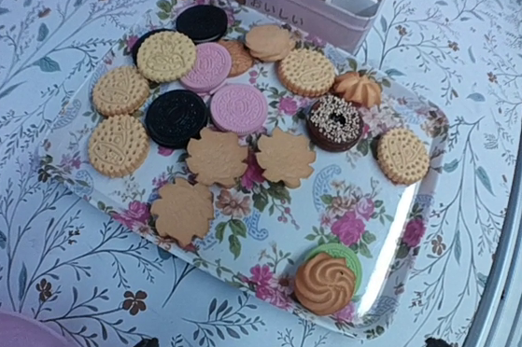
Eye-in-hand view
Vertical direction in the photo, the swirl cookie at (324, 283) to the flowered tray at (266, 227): up.
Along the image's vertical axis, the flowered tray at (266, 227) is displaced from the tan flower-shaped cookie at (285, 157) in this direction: down.
